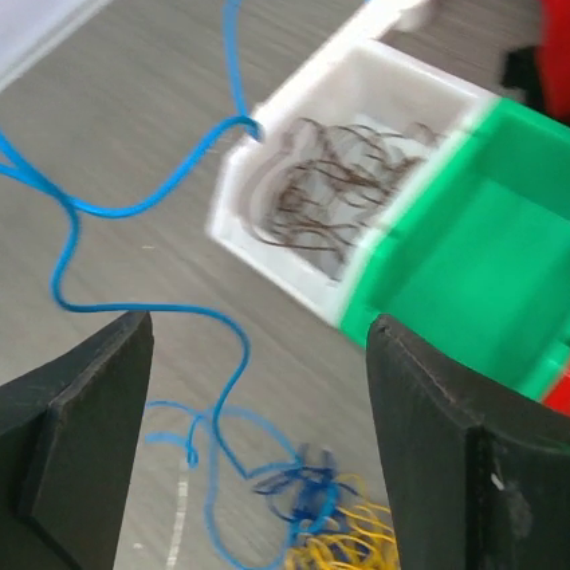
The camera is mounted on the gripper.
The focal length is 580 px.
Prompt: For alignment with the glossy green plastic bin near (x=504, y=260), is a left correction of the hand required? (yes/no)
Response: no

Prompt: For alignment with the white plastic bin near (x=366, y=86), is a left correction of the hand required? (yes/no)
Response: no

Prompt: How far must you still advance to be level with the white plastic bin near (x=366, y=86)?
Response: 0.310 metres

